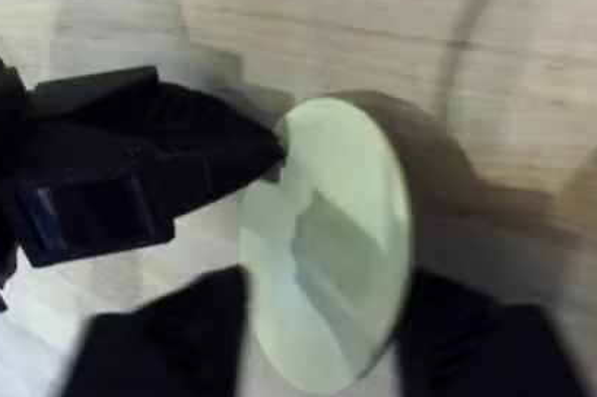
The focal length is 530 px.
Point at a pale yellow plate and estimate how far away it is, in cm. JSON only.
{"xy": [324, 238], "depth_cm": 20.8}
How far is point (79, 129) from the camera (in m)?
0.194
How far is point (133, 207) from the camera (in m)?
0.186
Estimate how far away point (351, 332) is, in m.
0.190
